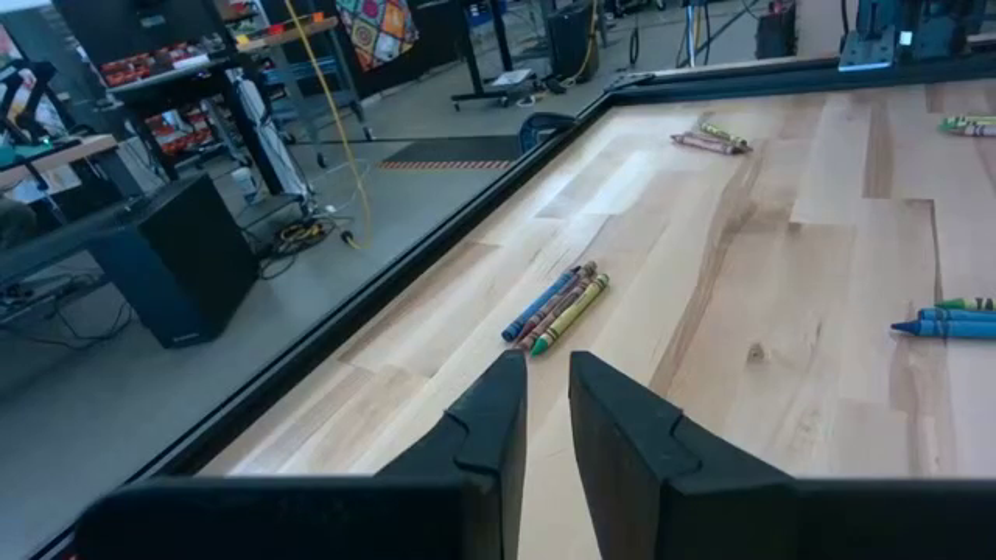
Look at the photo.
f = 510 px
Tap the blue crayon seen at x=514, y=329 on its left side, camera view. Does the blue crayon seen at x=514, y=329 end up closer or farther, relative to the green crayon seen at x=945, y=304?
closer
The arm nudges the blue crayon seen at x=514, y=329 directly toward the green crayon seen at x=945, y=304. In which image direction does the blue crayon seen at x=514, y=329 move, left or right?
right
